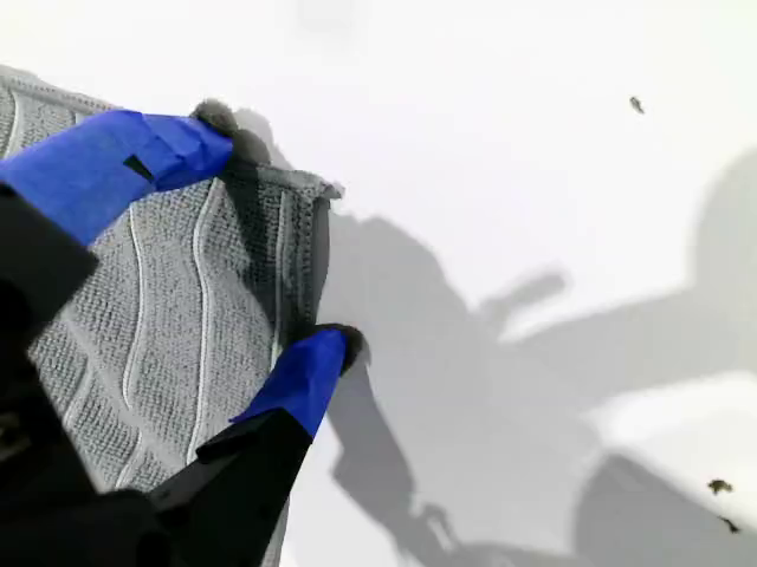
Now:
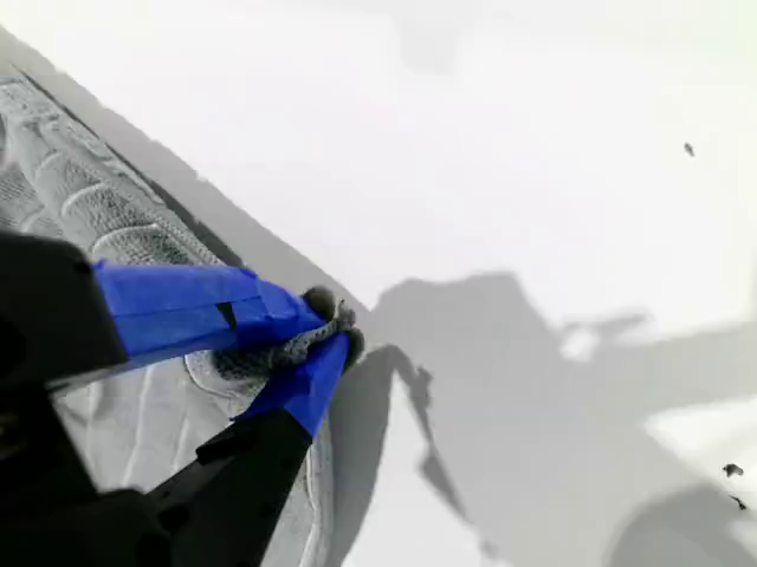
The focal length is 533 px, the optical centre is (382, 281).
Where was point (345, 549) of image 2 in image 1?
out of view
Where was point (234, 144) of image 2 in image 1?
hidden
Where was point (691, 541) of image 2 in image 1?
out of view
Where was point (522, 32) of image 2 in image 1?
out of view
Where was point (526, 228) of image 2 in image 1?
[512, 241]
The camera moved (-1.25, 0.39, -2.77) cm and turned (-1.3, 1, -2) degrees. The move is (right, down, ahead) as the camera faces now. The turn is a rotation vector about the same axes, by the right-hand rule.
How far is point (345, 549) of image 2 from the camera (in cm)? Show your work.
Match in image 1: out of view, so can't triangulate
Estimated depth ≈ 21.2 cm
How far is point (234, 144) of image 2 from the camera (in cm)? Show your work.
Match in image 1: hidden, so can't triangulate
Estimated depth ≈ 18.2 cm
